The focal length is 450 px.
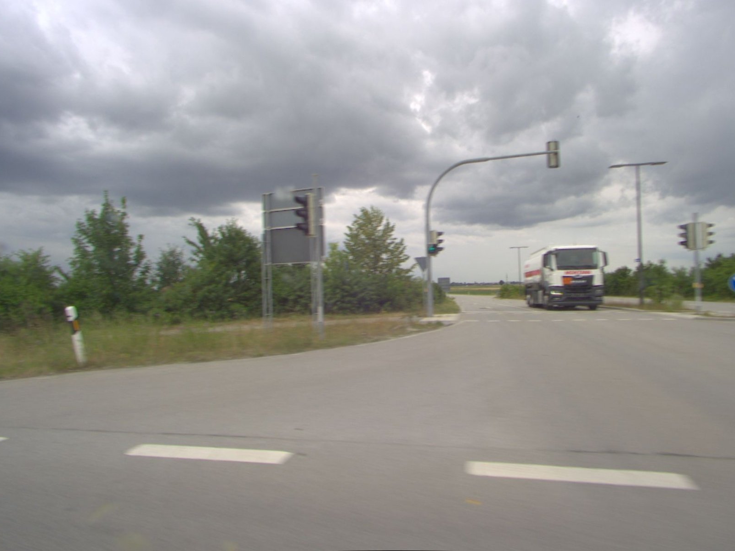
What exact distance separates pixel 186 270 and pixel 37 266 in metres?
5.36

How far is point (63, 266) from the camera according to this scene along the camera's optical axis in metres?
17.7

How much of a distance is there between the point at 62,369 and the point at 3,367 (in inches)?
46.0

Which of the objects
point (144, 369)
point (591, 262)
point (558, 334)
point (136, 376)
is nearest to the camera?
point (136, 376)

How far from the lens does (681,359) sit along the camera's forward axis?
7.35 metres

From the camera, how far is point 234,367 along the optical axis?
7837 millimetres

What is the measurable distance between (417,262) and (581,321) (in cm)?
894

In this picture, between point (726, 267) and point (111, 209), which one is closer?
point (111, 209)

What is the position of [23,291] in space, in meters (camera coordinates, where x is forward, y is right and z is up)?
(16.64, -12.11, -0.55)

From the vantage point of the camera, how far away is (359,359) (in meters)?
8.17

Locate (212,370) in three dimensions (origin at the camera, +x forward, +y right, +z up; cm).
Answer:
(760, -256, -151)

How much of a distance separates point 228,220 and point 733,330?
19.2 m

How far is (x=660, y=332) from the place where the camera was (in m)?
10.9

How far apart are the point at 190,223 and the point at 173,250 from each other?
2137 mm

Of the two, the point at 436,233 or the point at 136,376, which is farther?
the point at 436,233

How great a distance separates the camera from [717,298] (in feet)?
103

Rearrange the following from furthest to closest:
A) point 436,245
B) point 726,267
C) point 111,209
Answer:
point 726,267, point 111,209, point 436,245

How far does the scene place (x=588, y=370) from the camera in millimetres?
6685

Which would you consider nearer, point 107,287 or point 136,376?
point 136,376

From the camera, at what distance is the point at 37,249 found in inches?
716

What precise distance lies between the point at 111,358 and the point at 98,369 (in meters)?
0.65

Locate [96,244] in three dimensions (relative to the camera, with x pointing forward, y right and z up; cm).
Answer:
(1848, -1067, 117)

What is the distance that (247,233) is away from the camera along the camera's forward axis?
2126 cm
